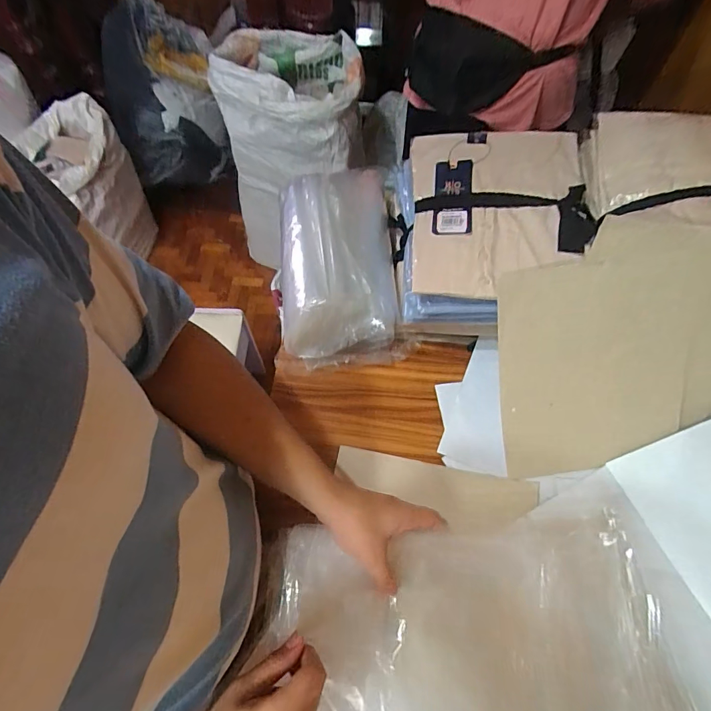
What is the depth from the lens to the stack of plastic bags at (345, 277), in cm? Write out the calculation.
Edge pixels: (323, 175), (345, 360)
True span across the view ≈ 28.4 cm
Apparent span = √((345 − 323)² + (360 − 175)²) = 186 px
Focal length ≈ 410 px
Depth = focal length × true span / apparent span = 410 × 28.4 / 186 = 62.6 cm
